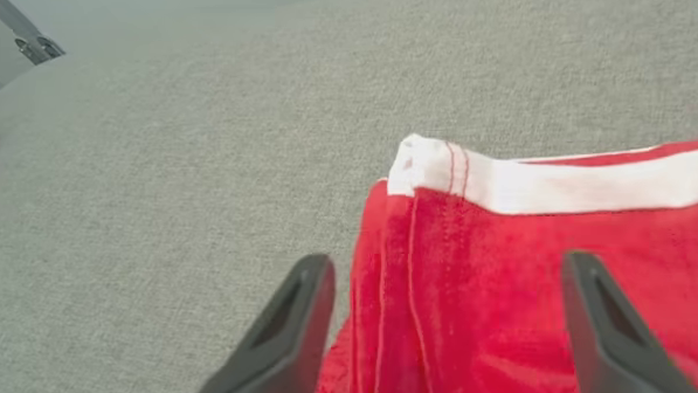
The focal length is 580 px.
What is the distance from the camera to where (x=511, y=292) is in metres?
0.141

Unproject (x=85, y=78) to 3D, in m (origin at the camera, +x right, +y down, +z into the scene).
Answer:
(-0.196, -0.088, 0.463)

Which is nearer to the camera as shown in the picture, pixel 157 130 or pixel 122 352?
pixel 122 352

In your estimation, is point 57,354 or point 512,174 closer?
point 512,174

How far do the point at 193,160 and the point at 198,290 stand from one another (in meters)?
0.089

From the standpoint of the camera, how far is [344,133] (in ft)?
0.882

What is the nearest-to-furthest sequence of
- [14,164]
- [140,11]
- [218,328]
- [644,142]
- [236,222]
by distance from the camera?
1. [644,142]
2. [218,328]
3. [236,222]
4. [14,164]
5. [140,11]

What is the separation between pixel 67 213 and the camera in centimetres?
34.1

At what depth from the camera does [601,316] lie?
0.084m

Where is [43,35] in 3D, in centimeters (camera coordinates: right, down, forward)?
(-48.9, -25.8, 100.2)

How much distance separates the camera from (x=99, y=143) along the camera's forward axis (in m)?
0.379

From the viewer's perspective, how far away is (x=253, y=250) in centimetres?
24.7

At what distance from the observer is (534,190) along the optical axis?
15.4 cm

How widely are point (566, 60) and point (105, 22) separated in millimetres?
846

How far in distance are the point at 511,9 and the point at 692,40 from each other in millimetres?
90

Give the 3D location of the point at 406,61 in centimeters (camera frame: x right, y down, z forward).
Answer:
(2.8, -6.6, 28.4)

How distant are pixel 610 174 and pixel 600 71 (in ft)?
0.299

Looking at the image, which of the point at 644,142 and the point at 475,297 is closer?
the point at 475,297

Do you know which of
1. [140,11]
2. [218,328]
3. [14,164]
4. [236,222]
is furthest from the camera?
[140,11]

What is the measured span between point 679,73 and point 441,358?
0.488 ft

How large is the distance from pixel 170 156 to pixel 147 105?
71 mm

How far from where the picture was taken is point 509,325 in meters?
0.137

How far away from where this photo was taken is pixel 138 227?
29.8 centimetres
